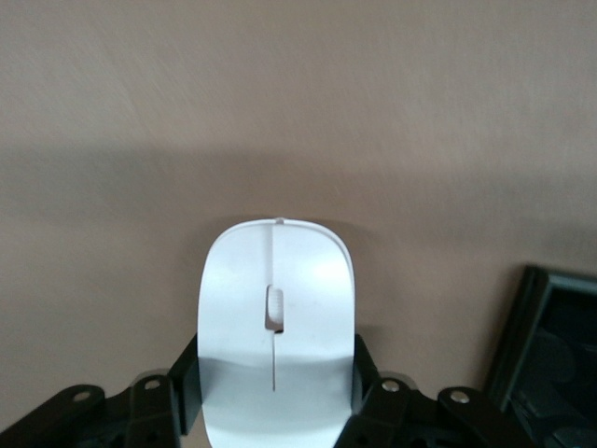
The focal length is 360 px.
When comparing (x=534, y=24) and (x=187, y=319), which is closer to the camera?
(x=534, y=24)

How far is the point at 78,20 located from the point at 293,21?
0.081 meters

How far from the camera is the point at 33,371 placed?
0.169 m

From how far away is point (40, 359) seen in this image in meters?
0.168

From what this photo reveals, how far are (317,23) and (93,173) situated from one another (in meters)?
0.106

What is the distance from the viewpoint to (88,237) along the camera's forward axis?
6.05 inches

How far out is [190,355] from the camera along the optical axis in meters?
0.139

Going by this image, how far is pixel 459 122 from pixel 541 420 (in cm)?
12.6

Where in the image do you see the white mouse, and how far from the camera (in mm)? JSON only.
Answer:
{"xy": [277, 318], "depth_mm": 125}

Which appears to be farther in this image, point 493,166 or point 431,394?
point 431,394

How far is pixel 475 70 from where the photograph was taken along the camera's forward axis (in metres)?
0.132

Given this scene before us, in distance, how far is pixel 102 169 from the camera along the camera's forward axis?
5.79 inches

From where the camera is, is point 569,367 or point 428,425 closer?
point 428,425

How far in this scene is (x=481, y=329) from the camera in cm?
15.3

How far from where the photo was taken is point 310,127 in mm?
139

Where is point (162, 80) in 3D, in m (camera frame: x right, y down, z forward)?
(-0.053, -0.057, 0.139)

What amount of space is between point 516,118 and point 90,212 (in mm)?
174

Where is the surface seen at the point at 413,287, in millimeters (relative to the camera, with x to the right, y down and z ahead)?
(47, 25, 150)
